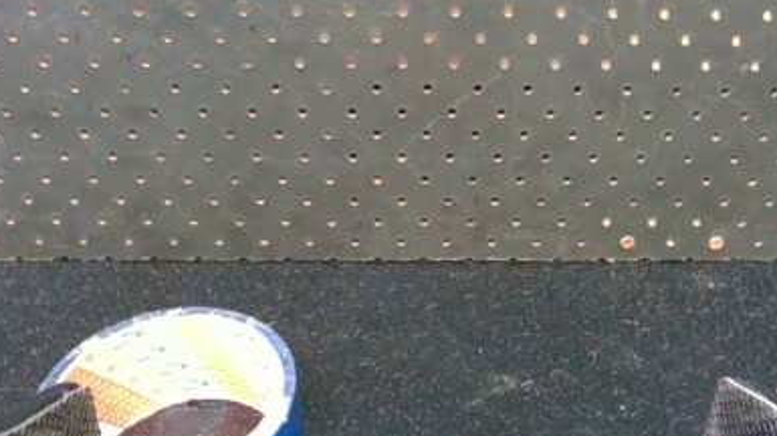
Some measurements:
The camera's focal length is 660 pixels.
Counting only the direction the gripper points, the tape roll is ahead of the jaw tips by 13.8cm.
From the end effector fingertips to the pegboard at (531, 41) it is 25.8cm.
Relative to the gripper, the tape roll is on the left.
